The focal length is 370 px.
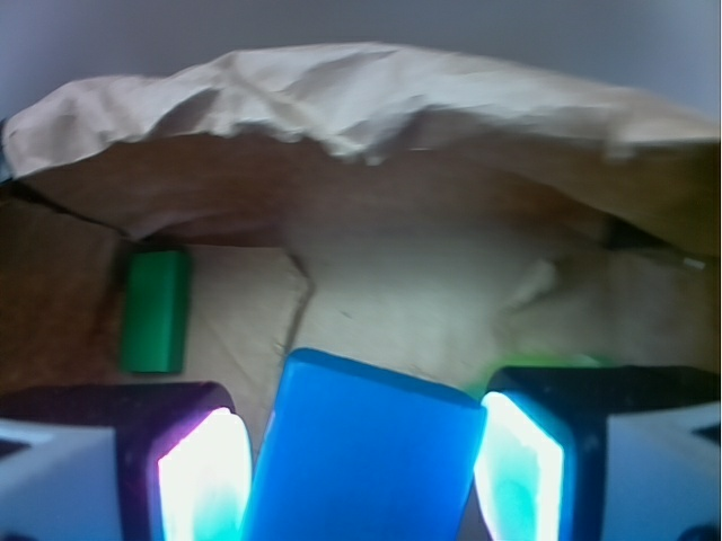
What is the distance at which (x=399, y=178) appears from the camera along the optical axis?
16.1 cm

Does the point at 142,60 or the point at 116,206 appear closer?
the point at 116,206

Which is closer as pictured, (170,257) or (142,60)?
(170,257)

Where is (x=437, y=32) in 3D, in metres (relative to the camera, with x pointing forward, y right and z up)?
(0.214, 0.056, 0.145)

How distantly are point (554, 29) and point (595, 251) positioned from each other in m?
0.134

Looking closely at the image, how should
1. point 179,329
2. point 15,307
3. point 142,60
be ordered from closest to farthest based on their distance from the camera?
1. point 15,307
2. point 179,329
3. point 142,60

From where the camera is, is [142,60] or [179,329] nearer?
[179,329]

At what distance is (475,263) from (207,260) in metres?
0.138

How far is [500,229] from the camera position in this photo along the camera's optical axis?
0.582 ft

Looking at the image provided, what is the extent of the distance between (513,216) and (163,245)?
0.590ft

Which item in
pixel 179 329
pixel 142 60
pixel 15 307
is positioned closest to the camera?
pixel 15 307

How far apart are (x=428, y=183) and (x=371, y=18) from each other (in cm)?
13.5

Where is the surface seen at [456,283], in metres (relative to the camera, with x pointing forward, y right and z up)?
(0.178, 0.054, -0.004)

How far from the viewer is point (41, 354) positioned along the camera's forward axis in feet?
0.537

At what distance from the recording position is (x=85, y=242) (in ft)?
0.539

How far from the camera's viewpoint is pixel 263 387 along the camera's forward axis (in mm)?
181

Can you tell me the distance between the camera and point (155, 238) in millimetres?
197

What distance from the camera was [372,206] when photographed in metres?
0.173

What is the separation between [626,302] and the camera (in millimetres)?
170

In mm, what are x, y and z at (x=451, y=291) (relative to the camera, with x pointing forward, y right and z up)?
(178, 52, -8)

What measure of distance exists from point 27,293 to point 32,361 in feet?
0.107

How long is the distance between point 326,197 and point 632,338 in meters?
0.157

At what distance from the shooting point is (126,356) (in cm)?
18.3
